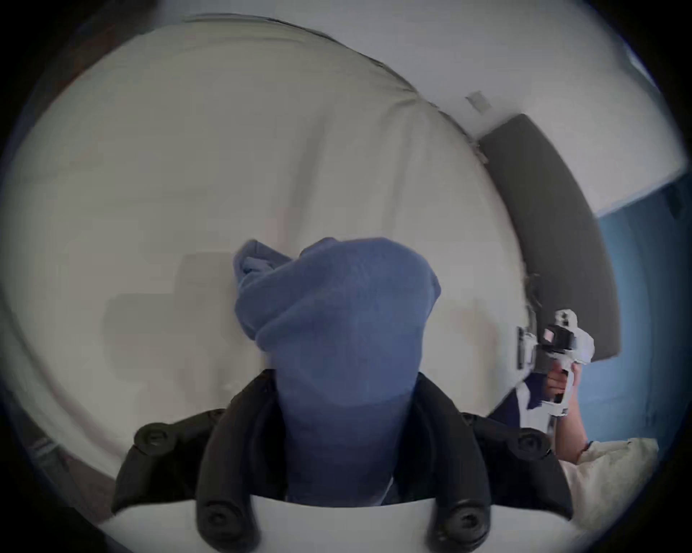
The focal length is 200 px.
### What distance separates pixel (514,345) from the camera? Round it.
~52 cm

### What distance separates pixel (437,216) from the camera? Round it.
~40 cm

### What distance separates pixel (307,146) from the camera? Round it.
~26 cm

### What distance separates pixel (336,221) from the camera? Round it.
~25 cm

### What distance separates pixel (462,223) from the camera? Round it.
~47 cm

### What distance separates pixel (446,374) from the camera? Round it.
~29 cm

